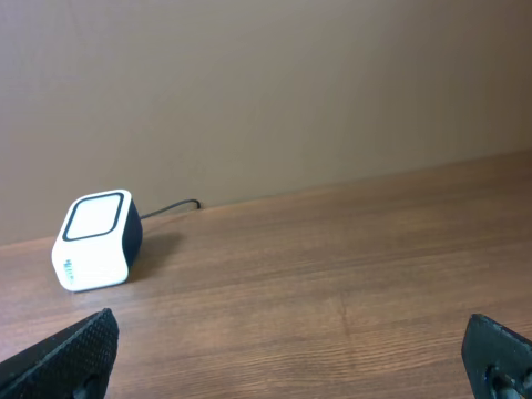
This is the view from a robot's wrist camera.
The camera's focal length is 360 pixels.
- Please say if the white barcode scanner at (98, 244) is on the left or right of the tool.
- left
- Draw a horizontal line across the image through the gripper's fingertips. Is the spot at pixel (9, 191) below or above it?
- above
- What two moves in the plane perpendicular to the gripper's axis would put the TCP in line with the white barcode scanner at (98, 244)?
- left: 24 cm, then down: 16 cm
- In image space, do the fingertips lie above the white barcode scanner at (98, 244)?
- no
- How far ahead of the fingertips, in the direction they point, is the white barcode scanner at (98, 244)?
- 31 cm
